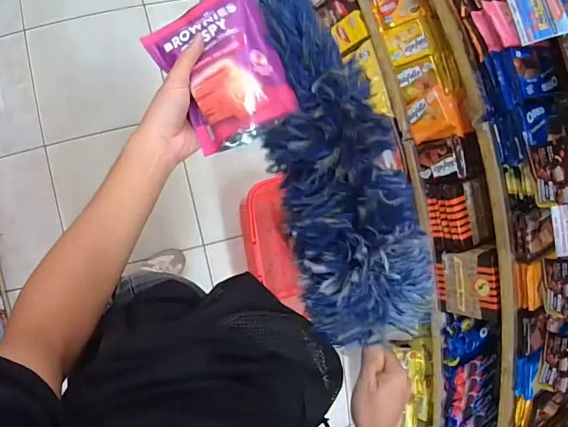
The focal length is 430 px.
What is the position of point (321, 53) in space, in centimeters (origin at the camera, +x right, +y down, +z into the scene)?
(4.3, -15.2, 39.5)

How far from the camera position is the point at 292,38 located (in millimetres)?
383

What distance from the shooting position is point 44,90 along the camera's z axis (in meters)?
1.06

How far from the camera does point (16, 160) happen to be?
3.364 feet

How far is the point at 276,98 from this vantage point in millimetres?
388

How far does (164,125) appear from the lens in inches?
15.27

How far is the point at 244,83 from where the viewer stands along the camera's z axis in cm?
38.4

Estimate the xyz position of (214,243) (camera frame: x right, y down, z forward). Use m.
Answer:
(-0.207, 0.089, 1.261)

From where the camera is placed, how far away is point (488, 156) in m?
0.76

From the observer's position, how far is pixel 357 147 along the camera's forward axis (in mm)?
393

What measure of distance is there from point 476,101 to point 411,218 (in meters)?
0.48

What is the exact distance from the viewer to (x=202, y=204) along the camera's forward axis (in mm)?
1244

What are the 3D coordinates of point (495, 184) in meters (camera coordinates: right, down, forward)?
(0.425, -0.052, 0.767)

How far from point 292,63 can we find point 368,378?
0.33 metres
